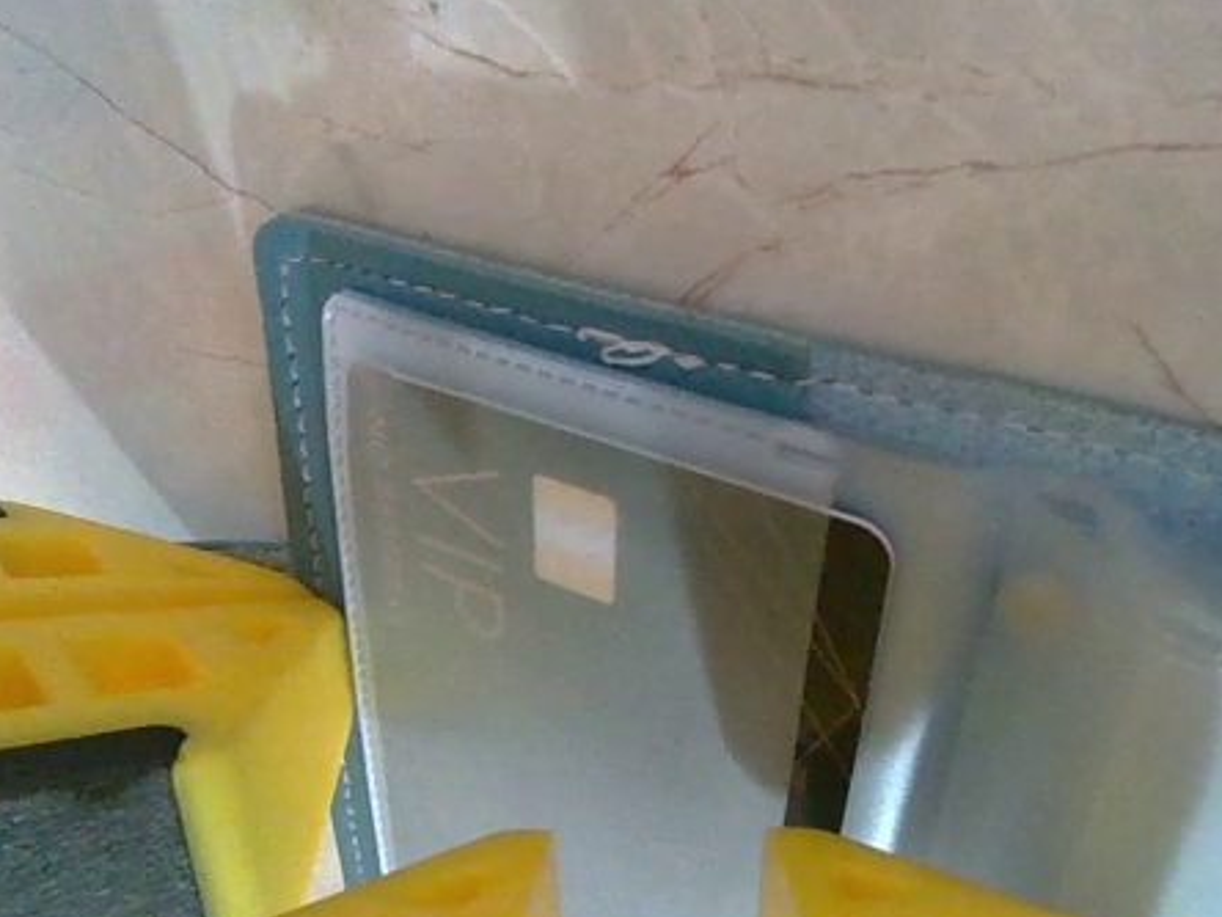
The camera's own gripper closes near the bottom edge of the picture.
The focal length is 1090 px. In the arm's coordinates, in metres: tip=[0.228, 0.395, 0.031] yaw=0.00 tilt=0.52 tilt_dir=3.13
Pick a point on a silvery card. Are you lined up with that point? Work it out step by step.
Silvery card: at (598, 725)
Spot straight below the gripper: (722, 795)
Gap right in the image ≈ -0.013 m
Gap up in the image ≈ 0.003 m
Image right, in the arm's axes = (cos(yaw), sin(yaw)) = (cos(0.00), sin(0.00)) = (1.000, 0.000)
Image up, in the arm's axes = (-sin(yaw), cos(yaw)) = (0.000, 1.000)
Move = gap right × image right + gap up × image up = -0.013 × (1.000, 0.000) + 0.003 × (0.000, 1.000) = (-0.013, 0.003) m
Goal = tip + move = (0.228, 0.395) + (-0.013, 0.003) = (0.215, 0.398) m
Distance to move = √((-0.013)² + 0.003²) = 0.013 m
Lined up (within 0.02 m)? 0.013 < 0.02, so yes
